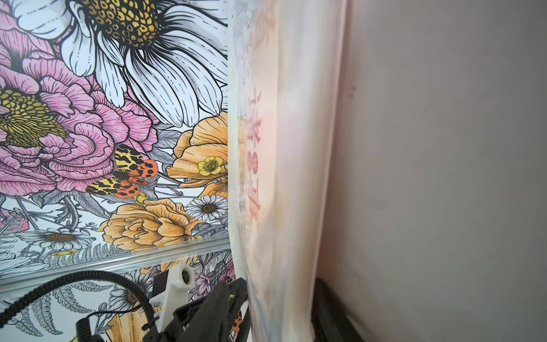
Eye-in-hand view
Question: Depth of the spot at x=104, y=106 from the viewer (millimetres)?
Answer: 283 millimetres.

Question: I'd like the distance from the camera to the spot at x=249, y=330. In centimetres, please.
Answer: 22.5 centimetres.

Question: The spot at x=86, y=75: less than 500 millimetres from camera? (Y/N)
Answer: Y.

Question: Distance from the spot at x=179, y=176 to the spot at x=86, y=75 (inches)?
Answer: 8.7 inches.

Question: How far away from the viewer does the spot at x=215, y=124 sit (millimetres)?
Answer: 358 millimetres.

